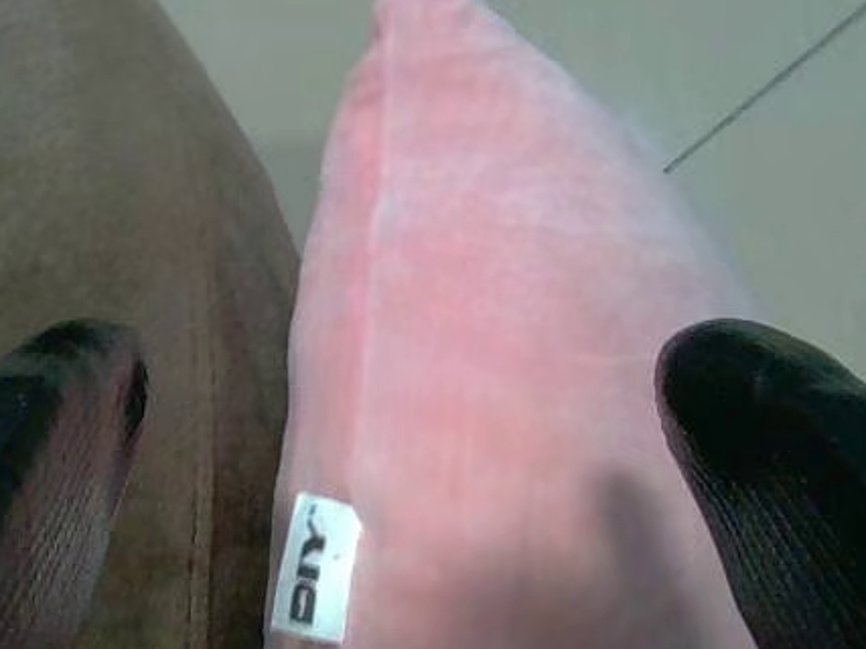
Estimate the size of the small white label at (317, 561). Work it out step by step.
True size ≈ 2.7 cm
Endpoints: (306, 638), (327, 500)
Size in the image = √((327 − 306)² + (638 − 500)²) = 140 px
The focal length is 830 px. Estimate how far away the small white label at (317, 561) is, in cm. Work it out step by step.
Depth = focal length × true size ÷ size in the image = 830 × 2.7 ÷ 140 = 16.0 cm
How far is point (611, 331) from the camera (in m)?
0.179
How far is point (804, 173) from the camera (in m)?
0.550
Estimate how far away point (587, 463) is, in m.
0.159
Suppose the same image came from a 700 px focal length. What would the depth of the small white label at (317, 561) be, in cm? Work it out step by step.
Depth = focal length × true size ÷ size in the image = 700 × 2.7 ÷ 140 = 13.5 cm
